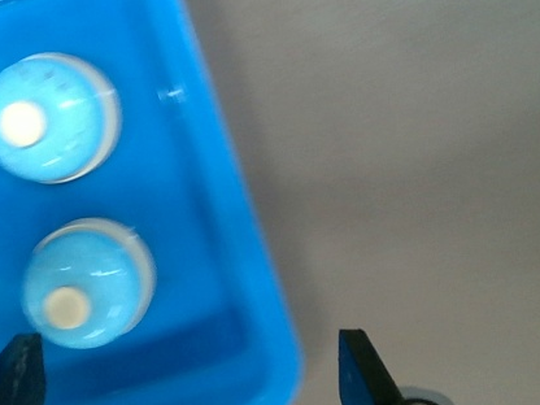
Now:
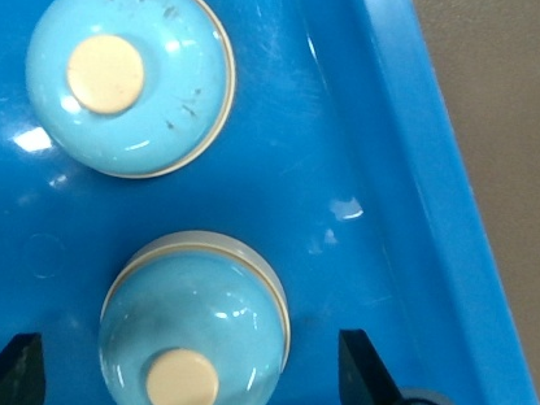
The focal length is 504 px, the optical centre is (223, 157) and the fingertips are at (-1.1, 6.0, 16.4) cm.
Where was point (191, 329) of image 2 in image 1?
[75, 275]
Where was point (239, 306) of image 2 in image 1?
[106, 263]
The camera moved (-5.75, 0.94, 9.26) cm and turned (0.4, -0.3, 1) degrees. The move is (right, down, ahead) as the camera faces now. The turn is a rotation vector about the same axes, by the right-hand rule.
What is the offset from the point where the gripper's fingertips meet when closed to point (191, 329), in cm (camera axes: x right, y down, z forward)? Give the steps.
In image 1: (75, 275)
Lens distortion: small
With the camera's turn undone = (75, 275) rotated by (-0.4, 0.3, -1) degrees = (80, 281)
Shift in x = 80 − 191 = -111 px
Pixels from centre = 80 − 223 = -143 px
Depth = (focal length × move right − pixels from centre × move ahead) / shift = (504 × (-5.75) − (-143) × 9.26) / (-111) = (-2898 − (-1324.18)) / (-111) = -1573.82 / (-111) = 14.2 cm
Right of the camera = (x − centre x) × depth / focal length = (191 − 223) × 14.2 / 504 = -0.9 cm
Down from the camera = (y − centre y) × depth / focal length = (329 − 157) × 14.2 / 504 = 4.8 cm
Offset = (right, down, depth) − fingertips = (-0.9, 4.8, 14.2) − (-1.1, 6.0, 16.4) = (0.2, -1.2, -2.2) cm
Between the fingers? maybe
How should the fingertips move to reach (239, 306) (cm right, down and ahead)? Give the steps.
In image 1: (106, 263)
Lens distortion: small
With the camera's turn undone = (106, 263) rotated by (-0.4, 0.3, -1) degrees = (111, 269)
Shift in x = 111 − 239 = -128 px
Pixels from centre = 111 − 223 = -112 px
Depth = (focal length × move right − pixels from centre × move ahead) / shift = (504 × (-5.75) − (-112) × 9.26) / (-128) = (-2898 − (-1037.12)) / (-128) = -1860.88 / (-128) = 14.5 cm
Right of the camera = (x − centre x) × depth / focal length = (239 − 223) × 14.5 / 504 = 0.5 cm
Down from the camera = (y − centre y) × depth / focal length = (306 − 157) × 14.5 / 504 = 4.3 cm
Offset = (right, down, depth) − fingertips = (0.5, 4.3, 14.5) − (-1.1, 6.0, 16.4) = (1.6, -1.7, -1.9) cm
Between the fingers? no
